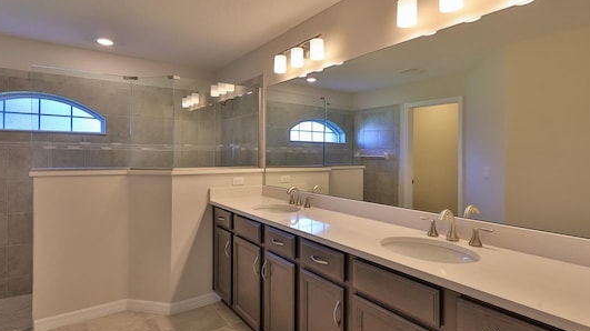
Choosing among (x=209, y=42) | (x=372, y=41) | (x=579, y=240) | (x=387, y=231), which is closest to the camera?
(x=579, y=240)

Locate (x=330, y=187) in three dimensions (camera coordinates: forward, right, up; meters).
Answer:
(2.56, 0.28, -0.17)

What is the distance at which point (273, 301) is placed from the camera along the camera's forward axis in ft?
6.79

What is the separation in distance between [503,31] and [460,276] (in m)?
1.15

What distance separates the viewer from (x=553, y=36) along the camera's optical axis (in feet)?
4.31

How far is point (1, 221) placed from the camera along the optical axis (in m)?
2.95

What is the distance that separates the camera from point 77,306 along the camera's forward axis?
2.57 m

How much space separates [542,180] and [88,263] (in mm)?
3133

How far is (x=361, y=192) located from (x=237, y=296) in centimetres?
128

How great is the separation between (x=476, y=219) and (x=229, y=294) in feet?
6.40

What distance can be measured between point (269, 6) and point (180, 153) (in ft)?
5.12

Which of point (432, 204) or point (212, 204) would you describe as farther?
point (212, 204)

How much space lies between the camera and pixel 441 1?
1.60 meters

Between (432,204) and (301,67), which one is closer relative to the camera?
(432,204)

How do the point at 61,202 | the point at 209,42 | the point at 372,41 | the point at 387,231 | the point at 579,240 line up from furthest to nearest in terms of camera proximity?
the point at 209,42, the point at 61,202, the point at 372,41, the point at 387,231, the point at 579,240

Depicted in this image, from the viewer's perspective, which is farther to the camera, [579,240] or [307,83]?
[307,83]

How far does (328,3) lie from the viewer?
2.35m

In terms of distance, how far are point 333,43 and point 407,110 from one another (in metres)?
0.84

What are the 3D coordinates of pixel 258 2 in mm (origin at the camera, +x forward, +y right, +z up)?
(2313, -277, 1221)

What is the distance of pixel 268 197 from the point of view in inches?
121

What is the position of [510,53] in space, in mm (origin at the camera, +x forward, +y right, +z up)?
(1471, 995, 519)

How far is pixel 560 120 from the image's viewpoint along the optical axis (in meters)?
1.31

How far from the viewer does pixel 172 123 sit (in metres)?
3.06
